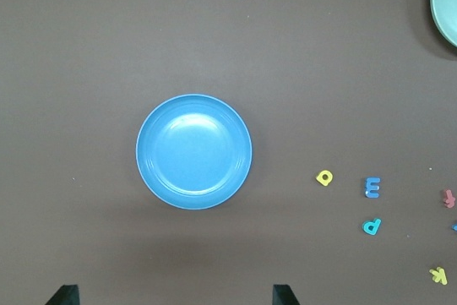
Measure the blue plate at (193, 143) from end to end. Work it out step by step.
Actual size ≈ 19.5 cm
Edge pixels: (136, 152), (251, 152)
Size in the image = 251 - 136 = 115 px
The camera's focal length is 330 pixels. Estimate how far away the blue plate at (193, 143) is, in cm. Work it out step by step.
Distance = focal length * actual size / size in the image = 330 * 19.5 / 115 = 56.0 cm
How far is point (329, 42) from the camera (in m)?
0.557
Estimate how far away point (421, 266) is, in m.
0.601
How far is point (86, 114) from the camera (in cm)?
57.6
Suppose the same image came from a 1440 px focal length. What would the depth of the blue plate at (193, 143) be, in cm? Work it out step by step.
Distance = focal length * actual size / size in the image = 1440 * 19.5 / 115 = 244.2 cm
